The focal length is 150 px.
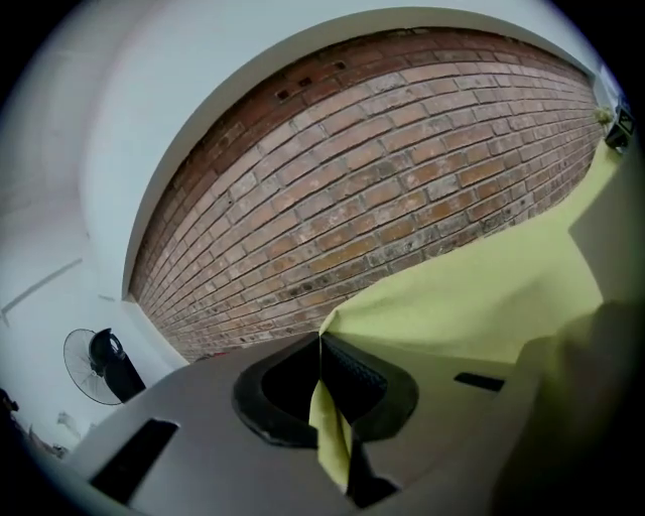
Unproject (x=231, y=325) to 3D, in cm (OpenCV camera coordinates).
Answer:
(-49.2, 36.8, 73.8)

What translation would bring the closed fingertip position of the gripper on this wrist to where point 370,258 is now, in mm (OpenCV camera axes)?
(156, -55, 365)

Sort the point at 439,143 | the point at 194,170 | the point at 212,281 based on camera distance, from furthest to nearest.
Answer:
the point at 212,281 > the point at 194,170 > the point at 439,143

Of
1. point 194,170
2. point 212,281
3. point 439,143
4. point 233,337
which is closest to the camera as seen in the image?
point 439,143

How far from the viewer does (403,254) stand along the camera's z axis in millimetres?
453

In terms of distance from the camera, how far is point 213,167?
42.5cm

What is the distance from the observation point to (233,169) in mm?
423

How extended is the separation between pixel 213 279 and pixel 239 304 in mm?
172

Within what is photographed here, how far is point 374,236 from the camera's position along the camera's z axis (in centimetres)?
44.6

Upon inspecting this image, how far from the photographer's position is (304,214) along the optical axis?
451 millimetres

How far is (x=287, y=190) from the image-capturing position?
1.412ft

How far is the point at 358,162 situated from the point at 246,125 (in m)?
0.373

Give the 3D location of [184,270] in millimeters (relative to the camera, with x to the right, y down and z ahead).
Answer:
(-708, 61, 643)

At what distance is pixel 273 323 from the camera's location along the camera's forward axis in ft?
2.180

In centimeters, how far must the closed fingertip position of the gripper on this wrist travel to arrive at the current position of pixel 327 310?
50.0

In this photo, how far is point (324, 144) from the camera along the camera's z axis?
365 millimetres

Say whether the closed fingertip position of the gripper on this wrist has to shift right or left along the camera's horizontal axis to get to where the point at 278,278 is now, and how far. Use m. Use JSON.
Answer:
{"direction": "left", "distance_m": 0.163}

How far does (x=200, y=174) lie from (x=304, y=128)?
0.420m

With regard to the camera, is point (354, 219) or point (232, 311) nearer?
point (354, 219)

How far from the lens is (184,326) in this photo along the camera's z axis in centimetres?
89.3

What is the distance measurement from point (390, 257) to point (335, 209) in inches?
9.21

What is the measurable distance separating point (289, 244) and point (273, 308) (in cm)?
31.2

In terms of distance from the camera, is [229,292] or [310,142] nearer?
[310,142]

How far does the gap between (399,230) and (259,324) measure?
724mm

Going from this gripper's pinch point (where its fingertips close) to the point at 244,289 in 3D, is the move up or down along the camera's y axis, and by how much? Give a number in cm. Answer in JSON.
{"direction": "down", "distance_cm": 8.0}

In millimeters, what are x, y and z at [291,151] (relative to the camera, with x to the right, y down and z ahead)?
(-81, -313, 383)

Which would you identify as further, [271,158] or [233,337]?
[233,337]
